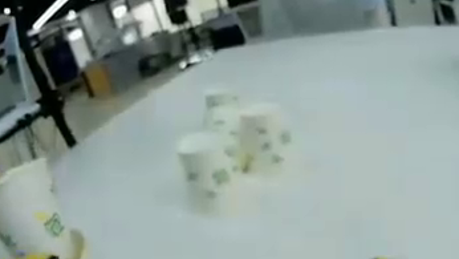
To get to the dark stand pole at pixel (x=51, y=100) in this view, which way must the paper cup at pixel (x=265, y=136) slide, left or right? left
if the fingers only open to 9 cm, is the paper cup at pixel (x=265, y=136) narrow enough for them? (Y/N) Y
Is the paper cup at pixel (x=265, y=136) at a smaller or larger distance from the camera than the dark stand pole at pixel (x=51, y=100)? Say closer or farther. closer
